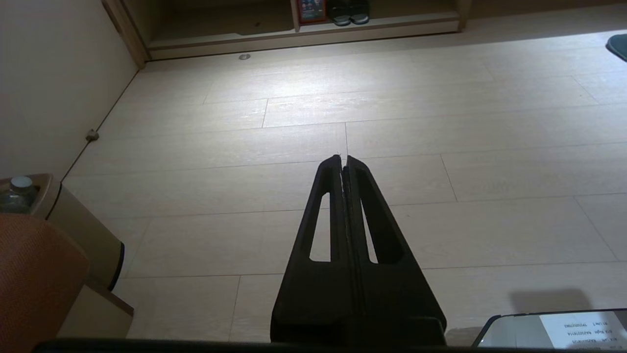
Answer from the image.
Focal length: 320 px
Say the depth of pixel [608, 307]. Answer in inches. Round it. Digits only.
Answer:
26
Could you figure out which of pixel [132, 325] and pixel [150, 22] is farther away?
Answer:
pixel [150, 22]
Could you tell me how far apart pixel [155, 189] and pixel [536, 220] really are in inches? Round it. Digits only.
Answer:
44
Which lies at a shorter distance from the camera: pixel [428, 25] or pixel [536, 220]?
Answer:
pixel [536, 220]
